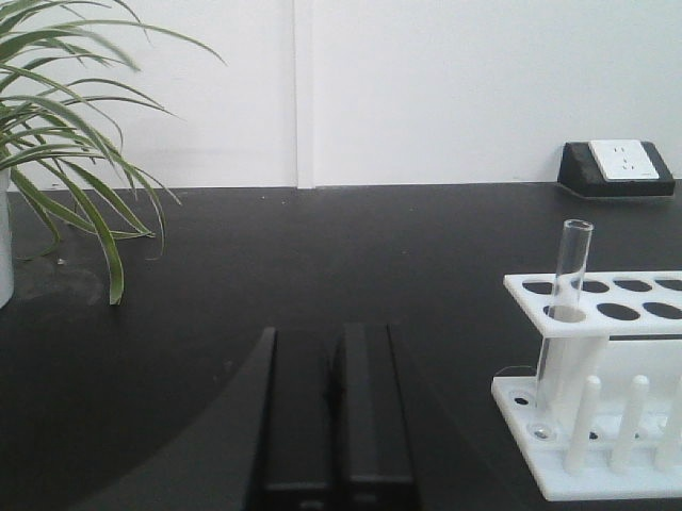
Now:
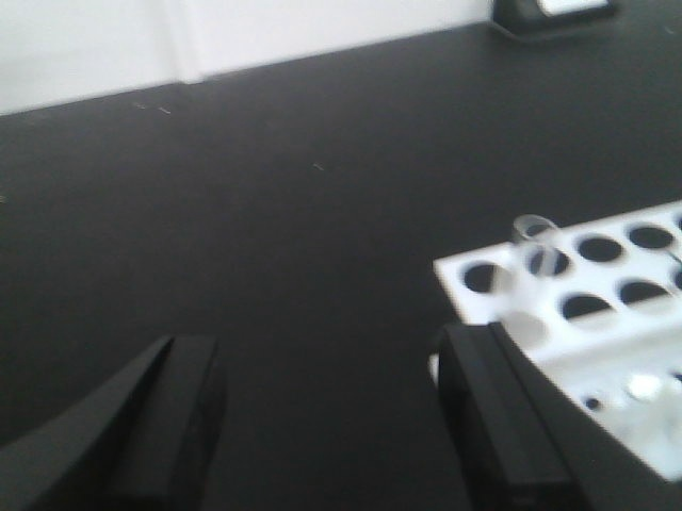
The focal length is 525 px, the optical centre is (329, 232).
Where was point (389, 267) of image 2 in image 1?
[458, 320]
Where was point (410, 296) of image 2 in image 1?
[475, 340]
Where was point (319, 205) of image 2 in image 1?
[402, 274]
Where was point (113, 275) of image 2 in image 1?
[234, 291]
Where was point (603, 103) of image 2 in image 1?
[654, 246]
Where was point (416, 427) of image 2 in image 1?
[473, 419]
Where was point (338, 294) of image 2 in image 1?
[413, 329]
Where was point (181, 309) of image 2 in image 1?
[285, 319]
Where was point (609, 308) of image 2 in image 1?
[637, 314]
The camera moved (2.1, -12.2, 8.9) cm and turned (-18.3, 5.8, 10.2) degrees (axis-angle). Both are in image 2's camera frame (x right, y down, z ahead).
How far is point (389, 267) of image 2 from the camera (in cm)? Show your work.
Match in image 1: (458, 320)
Lens distortion: small
Without the rotation = (458, 320) rotated by (18.3, -5.8, -10.2) degrees = (401, 132)
Disparity in y = 132 - 267 = -135 px
Pixels from centre = 132 - 232 = -100 px
Depth = (focal length · move down - pixels from centre · move ahead) / disparity = (525 · (-12.2) - (-100) · 8.9) / (-135) = (-6405 - (-890)) / (-135) = -5515 / (-135) = 40.9 cm
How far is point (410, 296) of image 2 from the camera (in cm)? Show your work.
Match in image 1: (475, 340)
Lens distortion: small
Without the rotation = (475, 340) rotated by (18.3, -5.8, -10.2) degrees = (420, 149)
Disparity in y = 149 - 296 = -147 px
Pixels from centre = 149 - 232 = -83 px
Depth = (focal length · move down - pixels from centre · move ahead) / disparity = (525 · (-12.2) - (-83) · 8.9) / (-147) = (-6405 - (-738.7)) / (-147) = -5666.3 / (-147) = 38.5 cm
